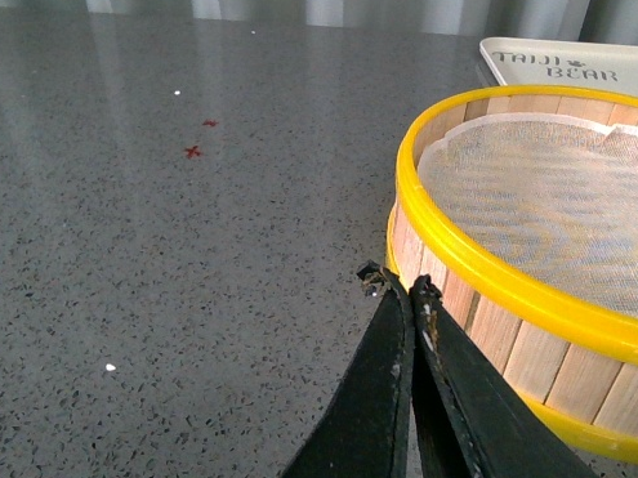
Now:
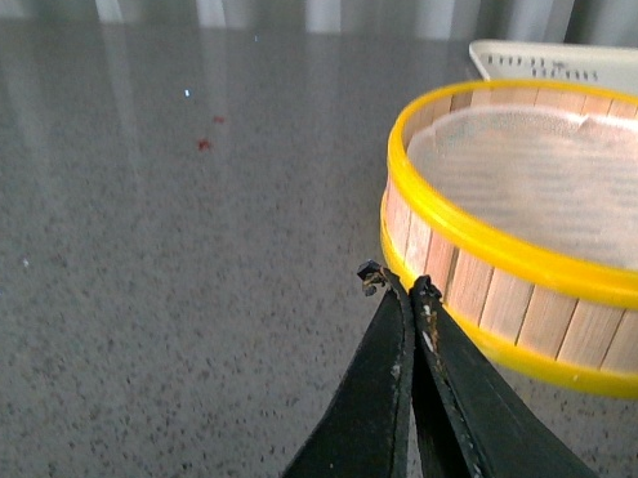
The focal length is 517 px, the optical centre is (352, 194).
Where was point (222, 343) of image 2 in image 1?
[204, 395]
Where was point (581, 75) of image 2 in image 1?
[599, 74]
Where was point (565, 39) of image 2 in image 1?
[580, 36]
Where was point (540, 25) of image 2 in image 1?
[554, 21]
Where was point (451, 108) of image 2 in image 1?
[466, 117]
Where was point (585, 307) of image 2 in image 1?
[633, 369]
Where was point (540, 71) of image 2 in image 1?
[556, 70]
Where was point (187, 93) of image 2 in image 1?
[178, 92]
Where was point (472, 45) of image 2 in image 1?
[483, 42]
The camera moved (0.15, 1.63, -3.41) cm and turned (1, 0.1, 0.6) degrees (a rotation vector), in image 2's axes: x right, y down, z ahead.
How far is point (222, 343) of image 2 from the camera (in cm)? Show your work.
Same point in image 1: (204, 395)
Lens distortion: small
Corrected for the turn = (204, 395) rotated by (-1, -0.1, -0.6) degrees = (204, 407)
Shift in y = 407 - 343 = 64 px
Pixels from centre = 407 - 194 = 213 px
Depth = (focal length × move down - pixels from centre × move ahead) / shift = (517 × 1.63 - 213 × (-3.41)) / 64 = (842.71 - (-726.33)) / 64 = 1569.04 / 64 = 24.5 cm
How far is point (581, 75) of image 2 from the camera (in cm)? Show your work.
Same point in image 1: (599, 74)
Lens distortion: small
Corrected for the turn = (599, 74) rotated by (-1, -0.1, -0.6) degrees = (596, 81)
Shift in x = 596 - 581 = 15 px
Pixels from centre = 596 - 352 = 244 px
Depth = (focal length × move right - pixels from centre × move ahead) / shift = (517 × 0.15 - 244 × (-3.41)) / 15 = (77.55 - (-832.04)) / 15 = 909.59 / 15 = 60.6 cm
